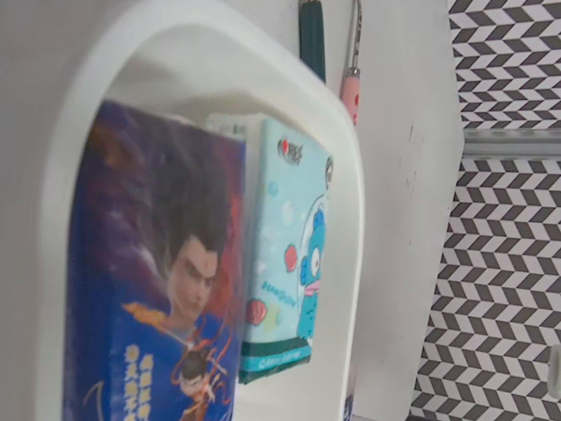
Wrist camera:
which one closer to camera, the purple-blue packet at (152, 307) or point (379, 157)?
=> That would be the purple-blue packet at (152, 307).
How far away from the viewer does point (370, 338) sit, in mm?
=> Approximately 513 millimetres.
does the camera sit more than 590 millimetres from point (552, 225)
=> yes
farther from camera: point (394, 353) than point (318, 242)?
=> yes
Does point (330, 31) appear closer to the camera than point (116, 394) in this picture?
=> no
